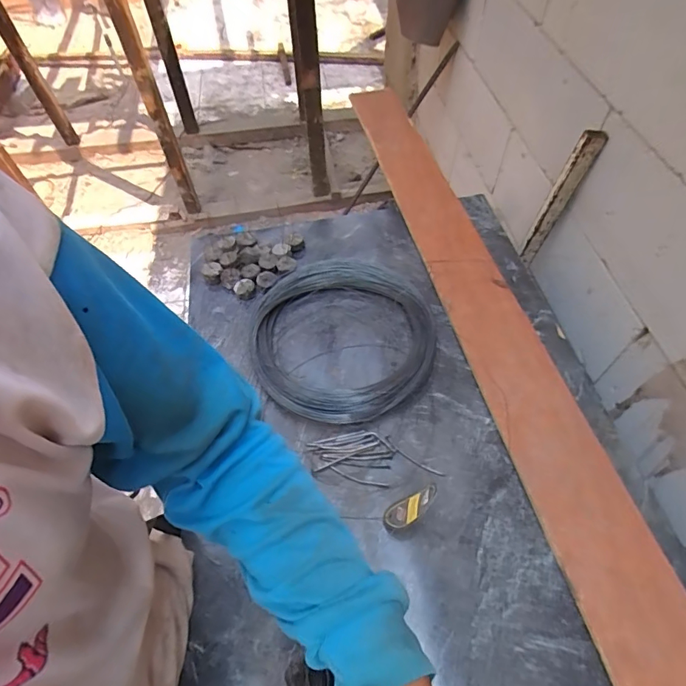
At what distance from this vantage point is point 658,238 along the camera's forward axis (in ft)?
2.196

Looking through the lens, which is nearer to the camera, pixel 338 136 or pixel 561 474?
pixel 561 474

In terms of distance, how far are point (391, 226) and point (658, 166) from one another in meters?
0.432

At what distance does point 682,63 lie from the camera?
64.9 centimetres

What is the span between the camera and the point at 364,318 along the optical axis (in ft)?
2.491

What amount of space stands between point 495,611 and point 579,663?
0.095m

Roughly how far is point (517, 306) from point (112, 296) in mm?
646

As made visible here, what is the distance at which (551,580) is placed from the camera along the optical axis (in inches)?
20.75

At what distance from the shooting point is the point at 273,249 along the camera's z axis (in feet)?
2.686

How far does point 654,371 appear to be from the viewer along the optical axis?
719 millimetres

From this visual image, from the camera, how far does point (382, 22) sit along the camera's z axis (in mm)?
2327

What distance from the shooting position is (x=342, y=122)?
214.9 cm

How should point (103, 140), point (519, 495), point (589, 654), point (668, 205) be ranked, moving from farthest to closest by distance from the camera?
point (103, 140) > point (668, 205) > point (519, 495) > point (589, 654)

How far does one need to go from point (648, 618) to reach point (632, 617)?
0.055 ft

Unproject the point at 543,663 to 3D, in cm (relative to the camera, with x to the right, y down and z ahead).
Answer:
(21.9, 34.9, 48.2)

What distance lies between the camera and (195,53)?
2401 mm

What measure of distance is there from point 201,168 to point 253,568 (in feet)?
6.668

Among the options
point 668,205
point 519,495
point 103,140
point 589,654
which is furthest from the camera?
point 103,140

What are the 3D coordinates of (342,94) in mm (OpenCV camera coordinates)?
(-5, -1273, 2266)

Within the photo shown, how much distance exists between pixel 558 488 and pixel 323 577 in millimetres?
400

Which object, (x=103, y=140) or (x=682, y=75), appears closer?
(x=682, y=75)

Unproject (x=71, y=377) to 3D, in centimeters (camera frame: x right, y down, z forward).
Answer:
(-14.4, 1.8, 23.4)

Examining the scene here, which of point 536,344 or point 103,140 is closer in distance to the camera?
point 536,344
